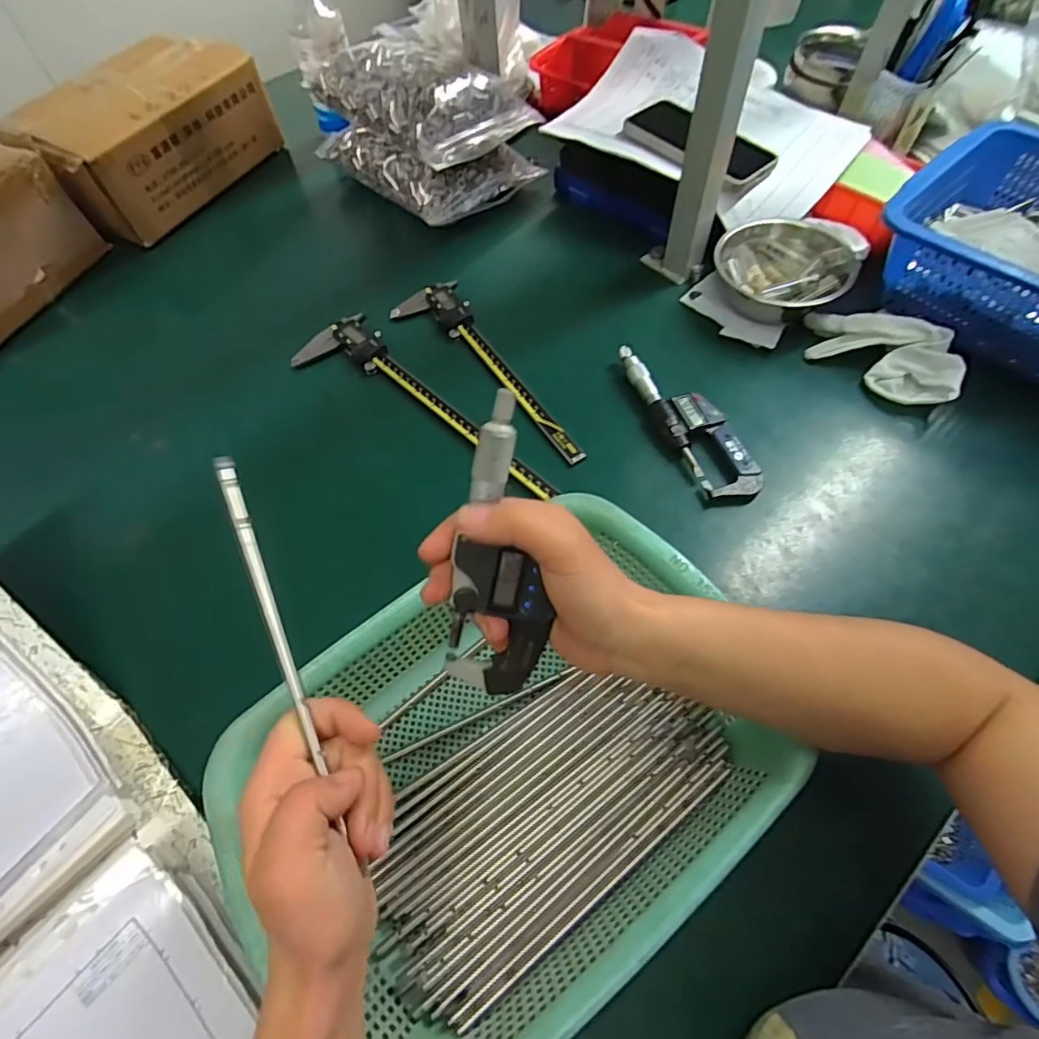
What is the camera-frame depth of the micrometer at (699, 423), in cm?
47.5
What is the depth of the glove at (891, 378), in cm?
47.7
